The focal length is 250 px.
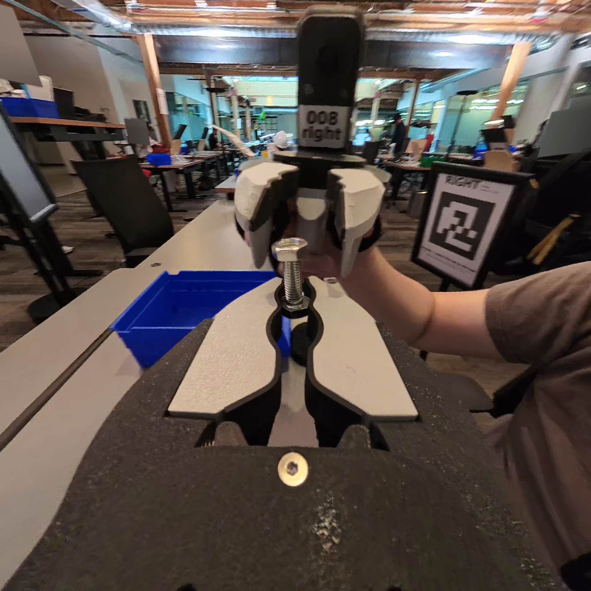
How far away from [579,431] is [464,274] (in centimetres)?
51.3

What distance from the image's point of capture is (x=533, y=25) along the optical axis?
4.20 meters

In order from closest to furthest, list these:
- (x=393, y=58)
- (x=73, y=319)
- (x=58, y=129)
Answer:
(x=73, y=319) < (x=58, y=129) < (x=393, y=58)

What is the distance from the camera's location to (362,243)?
20.5 centimetres

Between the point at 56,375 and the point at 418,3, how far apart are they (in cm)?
647.4

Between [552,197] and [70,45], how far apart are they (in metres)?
8.18

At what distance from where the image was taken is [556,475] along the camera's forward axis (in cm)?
26.8

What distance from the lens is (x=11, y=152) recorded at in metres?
0.71

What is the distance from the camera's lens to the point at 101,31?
485.2 cm

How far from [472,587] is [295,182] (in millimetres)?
171

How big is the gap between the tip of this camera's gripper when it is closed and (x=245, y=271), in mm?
457

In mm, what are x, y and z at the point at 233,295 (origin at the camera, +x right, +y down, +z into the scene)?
(-151, -1, 608)

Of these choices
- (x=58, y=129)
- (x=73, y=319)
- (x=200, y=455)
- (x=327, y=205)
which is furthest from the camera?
(x=58, y=129)

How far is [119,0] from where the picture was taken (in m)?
4.03

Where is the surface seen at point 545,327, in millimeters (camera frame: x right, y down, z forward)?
(289, 37, 287)

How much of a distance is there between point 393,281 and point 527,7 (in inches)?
273.26

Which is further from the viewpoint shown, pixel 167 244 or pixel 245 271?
pixel 167 244

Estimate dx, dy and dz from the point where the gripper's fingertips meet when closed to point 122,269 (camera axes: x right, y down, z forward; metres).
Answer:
(-0.565, -0.076, 0.667)

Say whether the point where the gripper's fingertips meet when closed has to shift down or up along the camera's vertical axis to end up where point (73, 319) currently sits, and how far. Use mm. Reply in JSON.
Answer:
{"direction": "down", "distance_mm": 63}

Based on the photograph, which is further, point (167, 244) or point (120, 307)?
point (167, 244)

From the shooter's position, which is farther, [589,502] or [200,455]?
[589,502]

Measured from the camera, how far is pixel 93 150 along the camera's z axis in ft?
8.23

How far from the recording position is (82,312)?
0.61m

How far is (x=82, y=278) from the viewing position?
218.3 cm

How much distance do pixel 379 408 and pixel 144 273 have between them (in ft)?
2.91

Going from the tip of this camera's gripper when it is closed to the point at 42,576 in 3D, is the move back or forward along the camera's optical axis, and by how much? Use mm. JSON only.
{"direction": "back", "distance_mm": 105}

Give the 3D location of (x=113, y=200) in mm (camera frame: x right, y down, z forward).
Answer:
(-894, -465, 1217)
